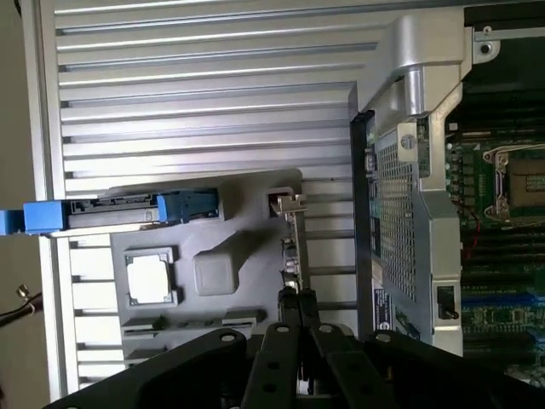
Q: What's the spatial distance between the holder @ (x=217, y=273) and the upright expansion card @ (x=294, y=247)? Reply in plain English.
A: A straight line from the holder @ (x=217, y=273) to the upright expansion card @ (x=294, y=247) would be 8.8 cm long.
Q: What's the spatial distance between the point at (x=198, y=266) and the point at (x=468, y=285)? Reply in plain English.
A: A straight line from the point at (x=198, y=266) to the point at (x=468, y=285) would be 27.8 cm long.
Q: What's the spatial distance between the point at (x=129, y=44) and the point at (x=484, y=192)? Reply in plain English.
A: A straight line from the point at (x=129, y=44) to the point at (x=484, y=192) would be 40.9 cm long.
Q: What's the spatial distance between the point at (x=42, y=173) and the point at (x=319, y=109)? Reply in plain English.
A: A straight line from the point at (x=42, y=173) to the point at (x=319, y=109) would be 32.2 cm long.
Q: Depth reading at the upright expansion card @ (x=294, y=247)? Reply in plain English.
A: Along the camera's viewing axis, the upright expansion card @ (x=294, y=247) is 29.2 cm out.
